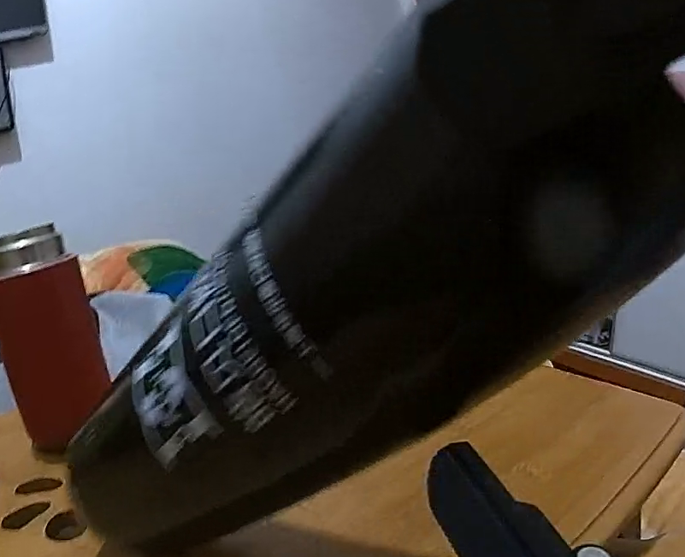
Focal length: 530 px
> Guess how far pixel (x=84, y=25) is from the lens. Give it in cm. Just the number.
154.6
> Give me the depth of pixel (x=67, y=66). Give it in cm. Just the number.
154.0
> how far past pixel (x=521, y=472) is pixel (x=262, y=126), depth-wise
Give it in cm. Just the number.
185.2
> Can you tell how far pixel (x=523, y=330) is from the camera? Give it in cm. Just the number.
8.3
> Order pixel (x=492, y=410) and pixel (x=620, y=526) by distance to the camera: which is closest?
pixel (x=620, y=526)
